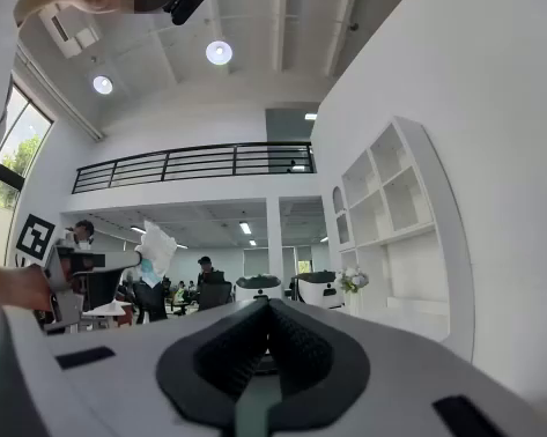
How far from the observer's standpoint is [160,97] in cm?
375.8

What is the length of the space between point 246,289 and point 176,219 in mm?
3257

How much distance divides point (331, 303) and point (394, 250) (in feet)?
3.168

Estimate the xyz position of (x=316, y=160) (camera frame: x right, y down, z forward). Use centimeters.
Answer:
(78.4, -106.8, 304.8)

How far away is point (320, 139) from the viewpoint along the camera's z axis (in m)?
2.715

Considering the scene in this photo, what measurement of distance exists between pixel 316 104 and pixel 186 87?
140.87 inches

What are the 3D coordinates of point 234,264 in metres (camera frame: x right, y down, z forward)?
(-1.319, 1.539, 5.678)

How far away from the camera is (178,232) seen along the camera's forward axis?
500.1 cm

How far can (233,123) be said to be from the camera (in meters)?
3.581

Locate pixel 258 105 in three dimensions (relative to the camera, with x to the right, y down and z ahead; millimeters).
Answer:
(-351, -2671, 3689)

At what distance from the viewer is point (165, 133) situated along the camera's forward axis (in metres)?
3.456

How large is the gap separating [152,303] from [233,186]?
2128 millimetres

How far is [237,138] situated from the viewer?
3.464 m

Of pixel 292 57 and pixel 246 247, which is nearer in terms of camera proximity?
pixel 292 57

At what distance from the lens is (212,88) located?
3838 millimetres

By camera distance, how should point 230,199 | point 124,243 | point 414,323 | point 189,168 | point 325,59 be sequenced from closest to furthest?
point 414,323 → point 230,199 → point 189,168 → point 325,59 → point 124,243

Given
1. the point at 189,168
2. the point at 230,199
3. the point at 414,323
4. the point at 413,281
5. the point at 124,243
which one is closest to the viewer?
the point at 414,323

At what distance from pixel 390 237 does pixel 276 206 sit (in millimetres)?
2064

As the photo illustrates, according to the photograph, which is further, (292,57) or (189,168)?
(292,57)

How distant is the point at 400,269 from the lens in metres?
1.134

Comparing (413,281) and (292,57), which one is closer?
(413,281)

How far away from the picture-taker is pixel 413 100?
0.838 meters

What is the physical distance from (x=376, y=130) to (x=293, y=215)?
3.128m
